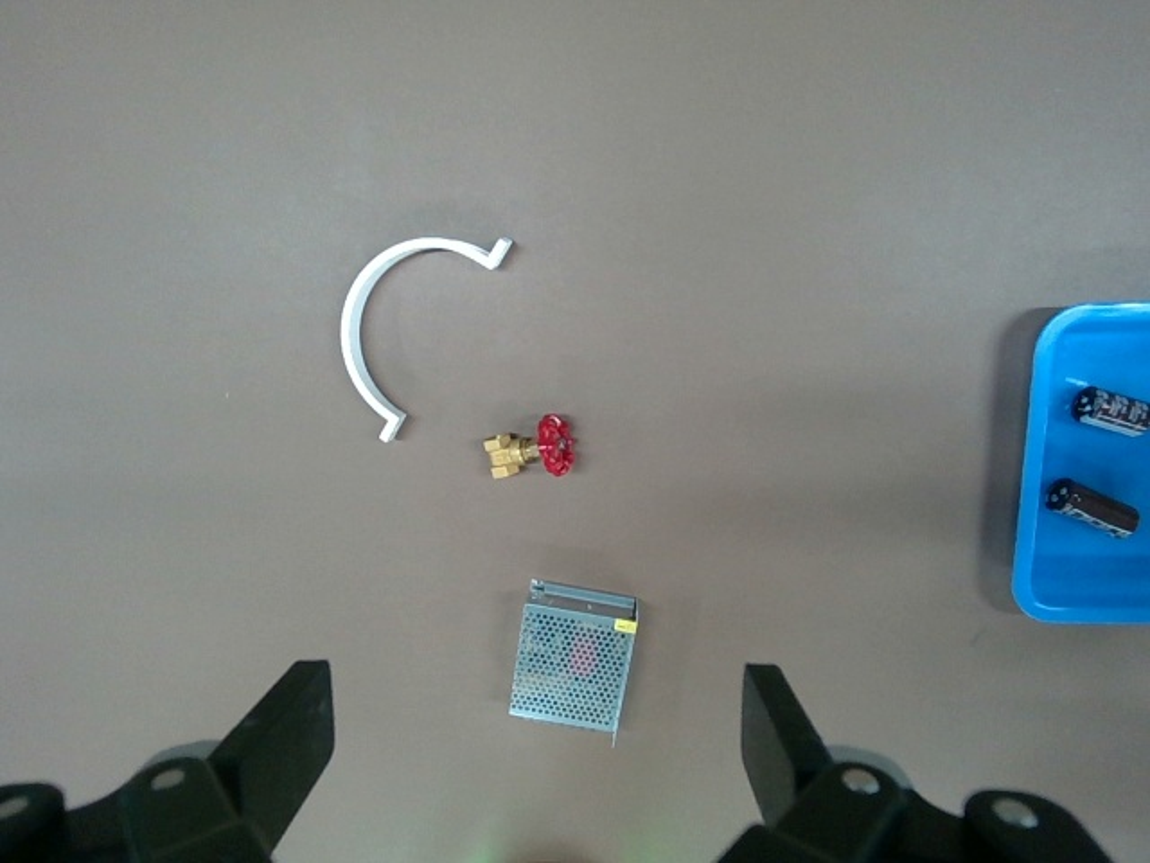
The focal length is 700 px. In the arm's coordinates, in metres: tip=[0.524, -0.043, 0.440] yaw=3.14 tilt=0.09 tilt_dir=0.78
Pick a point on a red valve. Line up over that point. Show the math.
Red valve: pixel (557, 444)
Going straight down, the gripper lands at: (601, 433)
Gap right in the image ≈ -0.034 m
Gap up in the image ≈ -0.003 m
Image right, in the arm's axes = (cos(yaw), sin(yaw)) = (cos(3.14), sin(3.14)) = (-1.000, 0.002)
Image up, in the arm's axes = (-sin(yaw), cos(yaw)) = (-0.002, -1.000)
Move = gap right × image right + gap up × image up = -0.034 × (-1.000, 0.002) + (-0.003) × (-0.002, -1.000) = (0.034, 0.003) m
New position = tip + move = (0.524, -0.043) + (0.034, 0.003) = (0.558, -0.040) m
Distance to move = √(0.034² + 0.003²) = 0.034 m
Lined up before moving (within 0.02 m)? 0.034 ≥ 0.02, so no
